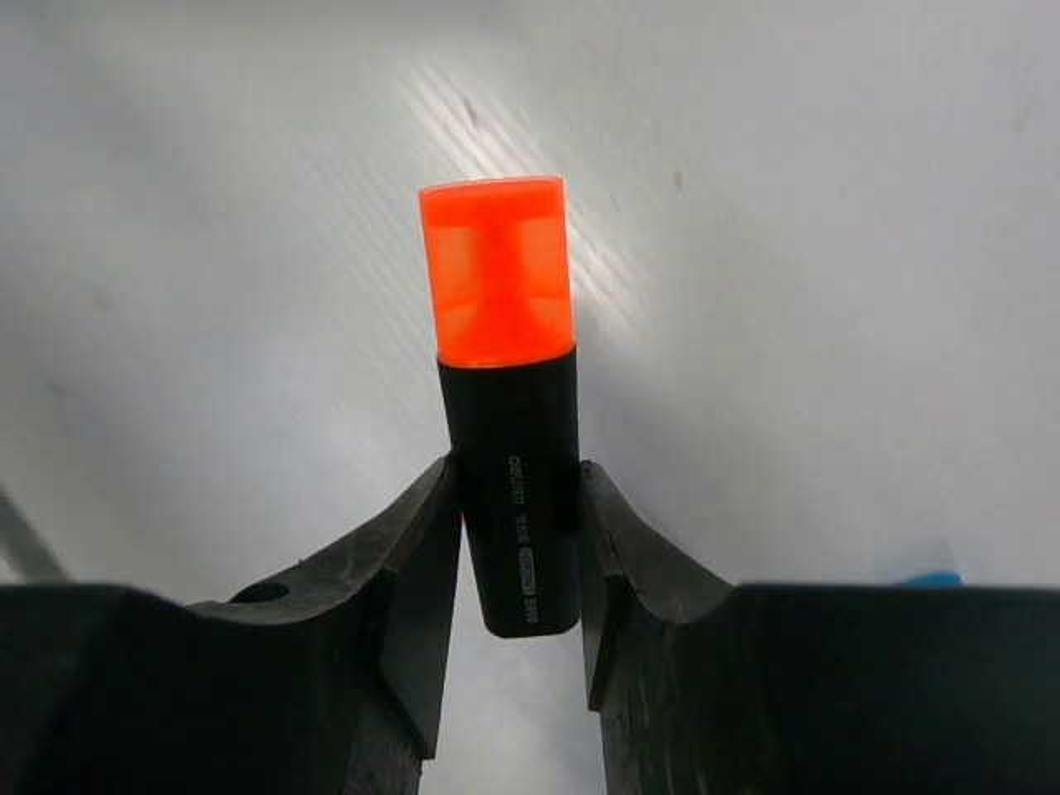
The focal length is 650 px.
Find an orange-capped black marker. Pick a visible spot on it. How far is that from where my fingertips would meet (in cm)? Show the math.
Where the fingertips would meet: at (519, 476), depth ≈ 14.9 cm
Orange-capped black marker: at (494, 232), depth ≈ 11.7 cm
Ahead = object depth - fingertip depth = 11.7 - 14.9 = -3.2 cm
Right of the fingertips ≈ -0.3 cm
Down from the fingertips ≈ -4.8 cm
Total distance = √(ahead² + right² + down²) = √((-3.2)² + (-0.3)² + (-4.8)²) = 5.8 cm
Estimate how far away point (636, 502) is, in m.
0.236
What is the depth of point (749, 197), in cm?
22.9
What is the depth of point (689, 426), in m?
0.233
